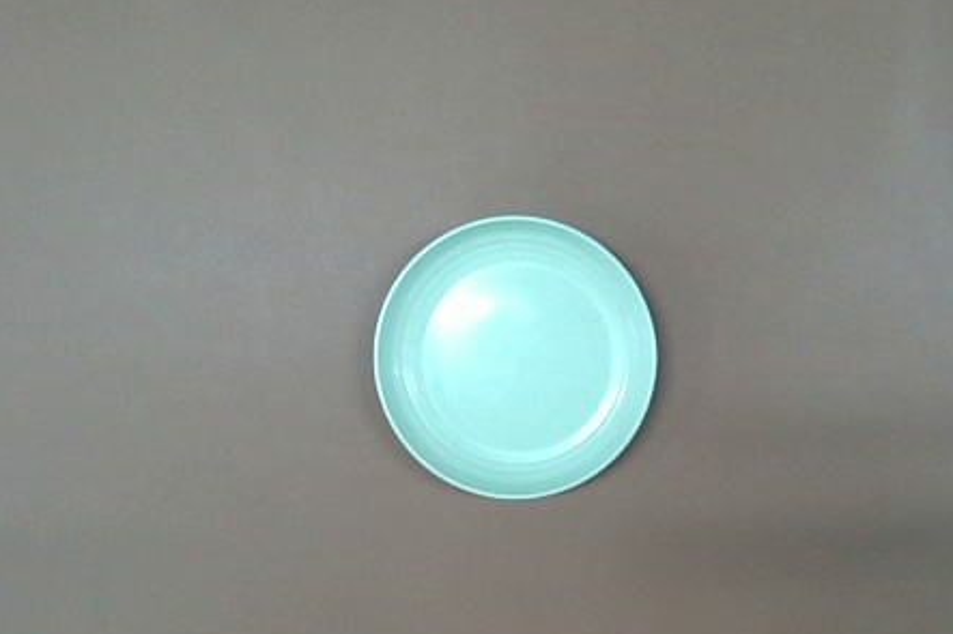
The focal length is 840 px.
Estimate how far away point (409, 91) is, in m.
0.591
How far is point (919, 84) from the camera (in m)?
0.590
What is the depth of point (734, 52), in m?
0.587
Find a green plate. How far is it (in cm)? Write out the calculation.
Location: (515, 355)
Endpoints: (415, 257), (615, 458)
Size in the image = √((615 − 415)² + (458 − 257)²) = 284 px
Physical size ≈ 20.1 cm
Depth = focal length × physical size ÷ size in the image = 840 × 20.1 ÷ 284 = 59.5 cm
